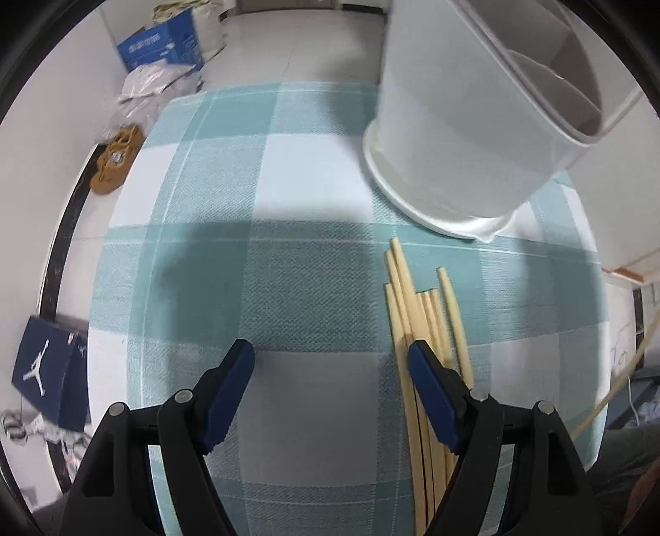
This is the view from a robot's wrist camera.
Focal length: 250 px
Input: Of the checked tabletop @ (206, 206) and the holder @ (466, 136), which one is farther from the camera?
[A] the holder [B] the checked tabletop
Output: B
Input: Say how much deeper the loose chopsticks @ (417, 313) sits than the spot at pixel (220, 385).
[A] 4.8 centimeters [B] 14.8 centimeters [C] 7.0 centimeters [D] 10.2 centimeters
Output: A
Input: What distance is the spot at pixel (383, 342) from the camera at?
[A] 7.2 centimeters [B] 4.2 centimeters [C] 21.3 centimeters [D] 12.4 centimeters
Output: D
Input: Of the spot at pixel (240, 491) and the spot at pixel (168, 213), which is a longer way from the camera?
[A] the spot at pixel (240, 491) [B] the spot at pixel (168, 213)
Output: B
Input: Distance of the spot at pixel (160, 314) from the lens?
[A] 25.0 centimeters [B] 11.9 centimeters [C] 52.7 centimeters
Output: B
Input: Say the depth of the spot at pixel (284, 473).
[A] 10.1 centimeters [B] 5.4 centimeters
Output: A
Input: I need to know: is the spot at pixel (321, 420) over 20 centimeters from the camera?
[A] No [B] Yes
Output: A
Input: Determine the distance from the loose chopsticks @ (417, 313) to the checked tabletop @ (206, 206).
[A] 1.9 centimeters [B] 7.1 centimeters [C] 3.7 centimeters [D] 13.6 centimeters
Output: D
